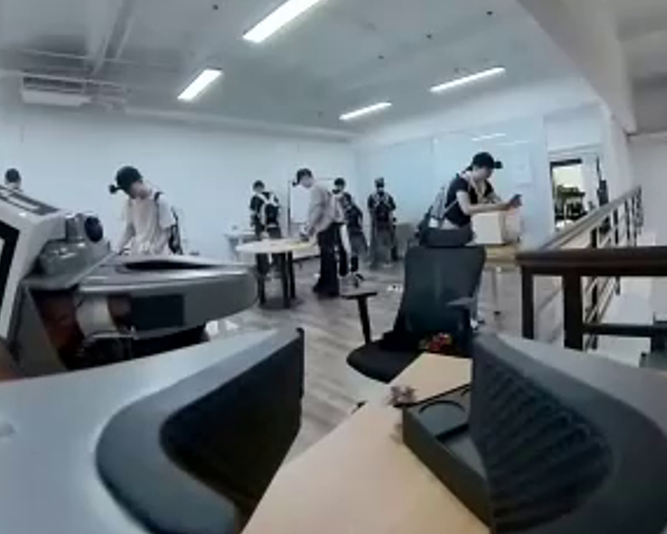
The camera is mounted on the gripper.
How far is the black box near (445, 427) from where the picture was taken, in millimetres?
Approximately 602 millimetres.
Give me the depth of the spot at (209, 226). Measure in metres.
I'd say 6.060 metres.
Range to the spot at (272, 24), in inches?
About 104.3 inches from the camera.
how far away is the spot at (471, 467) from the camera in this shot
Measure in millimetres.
Estimated at 496 millimetres.
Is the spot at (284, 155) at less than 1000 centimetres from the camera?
Yes.
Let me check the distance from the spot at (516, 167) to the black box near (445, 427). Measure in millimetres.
Looks like 5643 millimetres.
